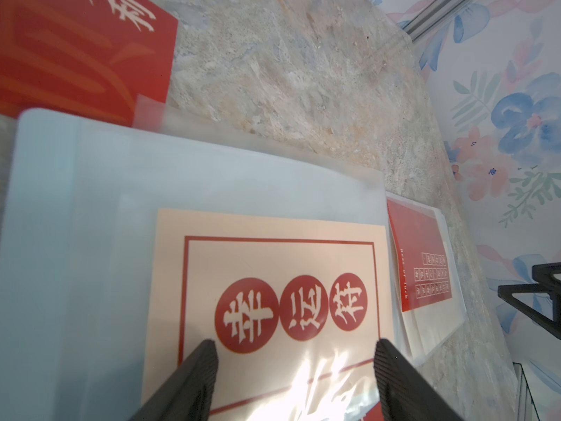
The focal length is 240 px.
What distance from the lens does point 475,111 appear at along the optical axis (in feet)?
1.536

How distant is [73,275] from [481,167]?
0.642m

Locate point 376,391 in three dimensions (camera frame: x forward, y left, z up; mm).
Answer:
(154, -66, -116)

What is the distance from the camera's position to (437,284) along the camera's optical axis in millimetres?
257

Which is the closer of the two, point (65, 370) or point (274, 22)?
point (65, 370)

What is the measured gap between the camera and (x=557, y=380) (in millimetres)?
429

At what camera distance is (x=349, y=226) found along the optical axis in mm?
173

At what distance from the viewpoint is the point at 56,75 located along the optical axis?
0.108 meters

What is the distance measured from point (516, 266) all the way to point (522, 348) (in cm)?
17.3

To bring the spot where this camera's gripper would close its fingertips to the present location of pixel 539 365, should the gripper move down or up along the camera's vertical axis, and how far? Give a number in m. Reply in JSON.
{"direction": "down", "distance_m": 0.251}

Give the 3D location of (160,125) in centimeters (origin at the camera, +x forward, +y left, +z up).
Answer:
(13.1, 6.3, 4.2)

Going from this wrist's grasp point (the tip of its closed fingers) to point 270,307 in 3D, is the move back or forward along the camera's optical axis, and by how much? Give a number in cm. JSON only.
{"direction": "forward", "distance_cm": 2.9}

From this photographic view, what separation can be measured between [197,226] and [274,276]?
4.7cm

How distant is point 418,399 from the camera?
0.197 feet

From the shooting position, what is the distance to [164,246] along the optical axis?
0.354ft

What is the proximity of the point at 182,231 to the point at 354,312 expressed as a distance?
0.117 meters

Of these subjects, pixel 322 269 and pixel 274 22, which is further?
pixel 274 22

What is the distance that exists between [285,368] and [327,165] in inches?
6.04

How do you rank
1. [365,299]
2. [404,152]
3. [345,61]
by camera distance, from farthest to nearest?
[404,152], [345,61], [365,299]

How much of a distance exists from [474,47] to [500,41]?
1.60 inches

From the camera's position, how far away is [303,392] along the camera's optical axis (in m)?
0.123

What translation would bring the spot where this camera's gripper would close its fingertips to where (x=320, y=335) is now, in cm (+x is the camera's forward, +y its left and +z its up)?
(4.1, -1.7, -1.6)

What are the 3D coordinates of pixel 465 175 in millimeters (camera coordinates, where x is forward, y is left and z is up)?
(495, -413, 71)

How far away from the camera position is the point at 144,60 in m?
0.131

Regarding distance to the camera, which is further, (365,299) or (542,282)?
(542,282)

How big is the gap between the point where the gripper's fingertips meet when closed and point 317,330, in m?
0.045

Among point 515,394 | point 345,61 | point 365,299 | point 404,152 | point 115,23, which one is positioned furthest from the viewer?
point 515,394
